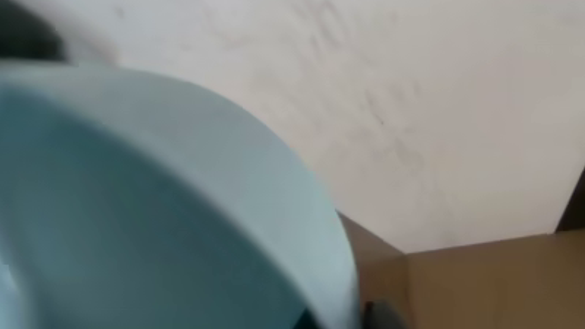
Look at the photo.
Q: Now determine: the point at (318, 132) or the point at (291, 62), which is farther from the camera?
A: The point at (318, 132).
Q: Camera-to-point at (427, 18) range? No need to be exact.
A: 298 millimeters.
Q: Give the depth of the point at (332, 95) relative to the camera. No need to be exact.
A: 384 millimeters.
Q: At what distance from the camera does the point at (550, 239) appear? No need to be exact.
A: 1082 millimeters.
Q: the depth at the point at (75, 13)? No need to be exact.
A: 276 millimeters.
